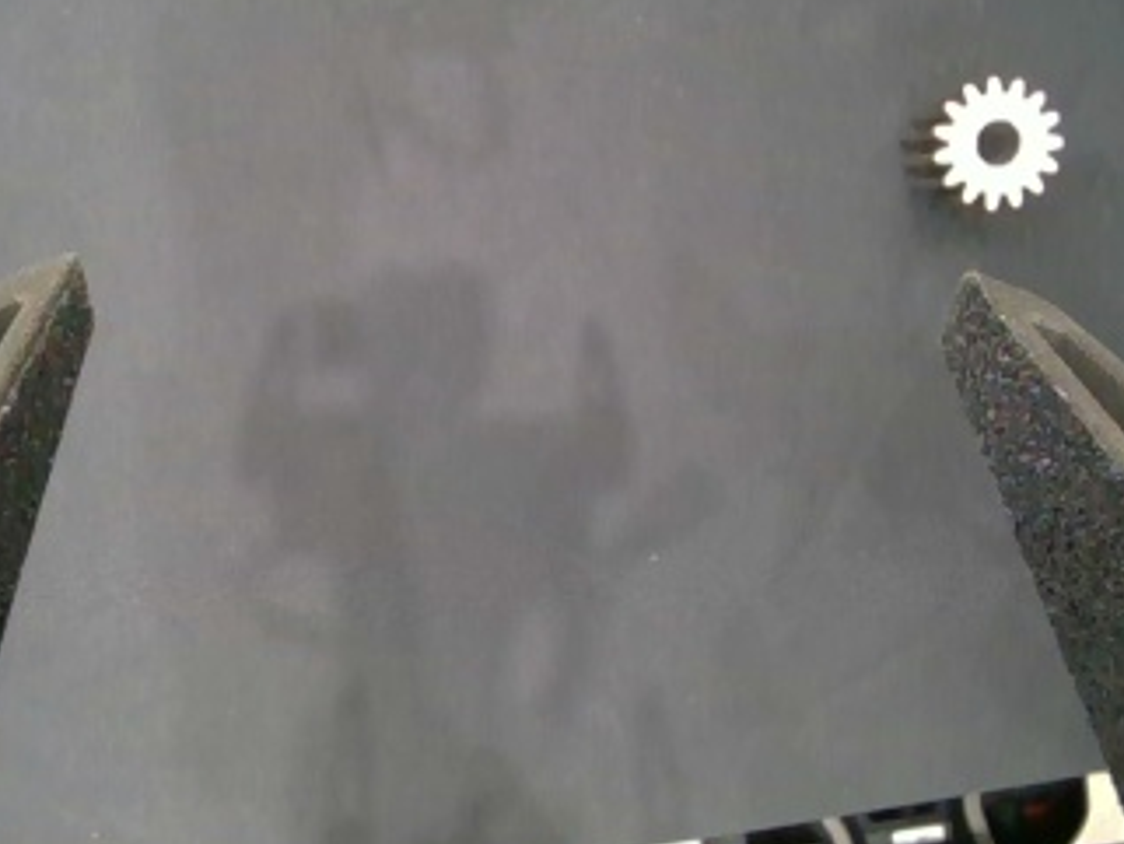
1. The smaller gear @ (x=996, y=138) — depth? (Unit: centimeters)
37.4 centimeters or so.
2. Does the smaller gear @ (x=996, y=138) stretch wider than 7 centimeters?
No.
